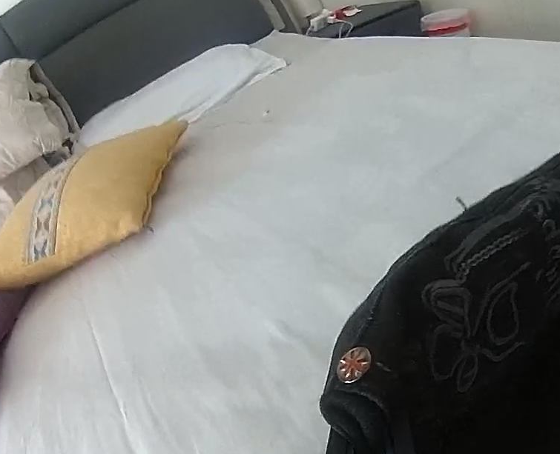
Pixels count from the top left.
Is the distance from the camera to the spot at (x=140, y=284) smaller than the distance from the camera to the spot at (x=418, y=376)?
no
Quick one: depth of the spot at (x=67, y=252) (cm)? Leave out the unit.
70.8
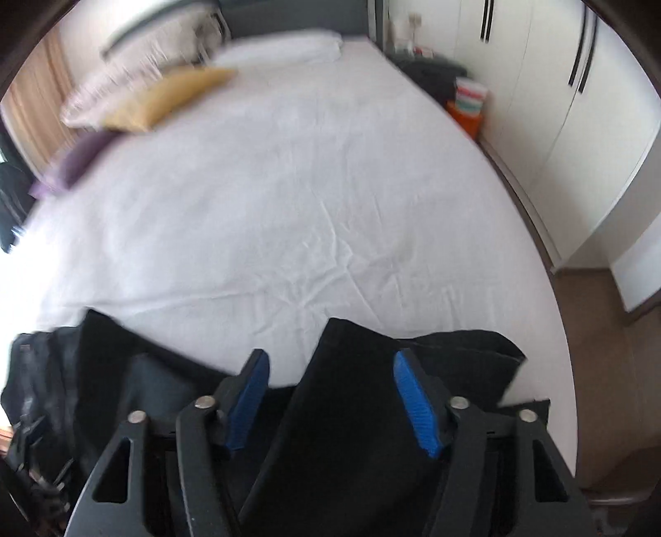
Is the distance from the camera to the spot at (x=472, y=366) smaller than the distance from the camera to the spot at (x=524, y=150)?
yes
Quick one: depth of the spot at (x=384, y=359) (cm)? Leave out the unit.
18.2
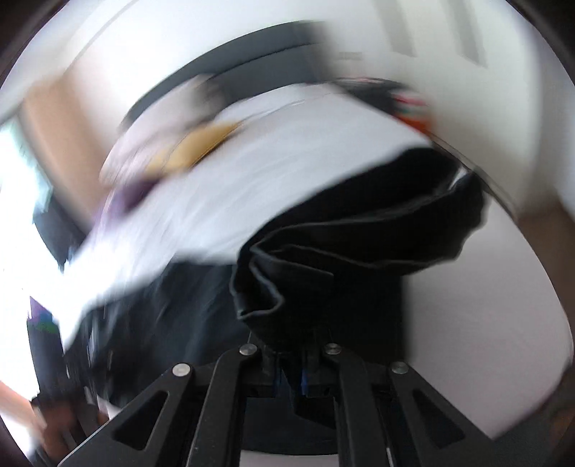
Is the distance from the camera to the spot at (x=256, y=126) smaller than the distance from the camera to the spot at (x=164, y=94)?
yes
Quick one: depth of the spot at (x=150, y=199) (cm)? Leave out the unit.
82.7
